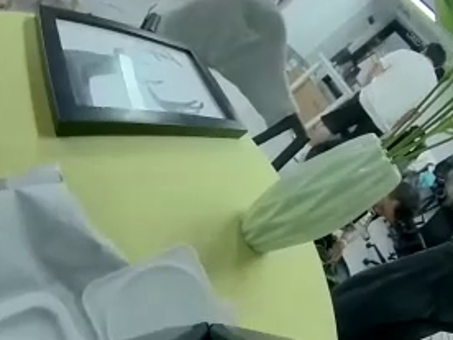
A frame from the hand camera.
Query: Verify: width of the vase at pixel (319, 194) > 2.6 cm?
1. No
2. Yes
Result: 2.
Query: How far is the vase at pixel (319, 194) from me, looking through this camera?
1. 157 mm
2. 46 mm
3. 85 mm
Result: 1.
